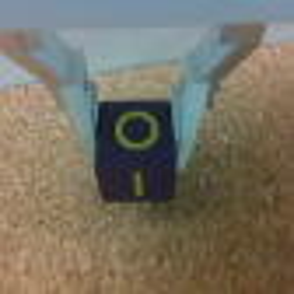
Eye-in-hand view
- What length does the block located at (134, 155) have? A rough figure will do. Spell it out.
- five centimetres
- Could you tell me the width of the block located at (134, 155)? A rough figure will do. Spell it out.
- four centimetres
